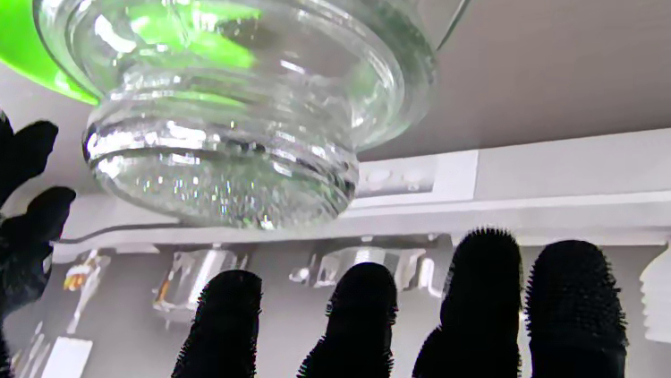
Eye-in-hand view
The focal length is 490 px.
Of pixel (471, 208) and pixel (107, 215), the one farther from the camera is pixel (107, 215).
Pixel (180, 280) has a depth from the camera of 571 millimeters.
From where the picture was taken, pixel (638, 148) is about 419 millimeters away.
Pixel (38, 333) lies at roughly 662 millimeters from the camera.
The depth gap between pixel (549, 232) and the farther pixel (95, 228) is 309 millimeters.
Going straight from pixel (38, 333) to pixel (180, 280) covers 269 millimeters.
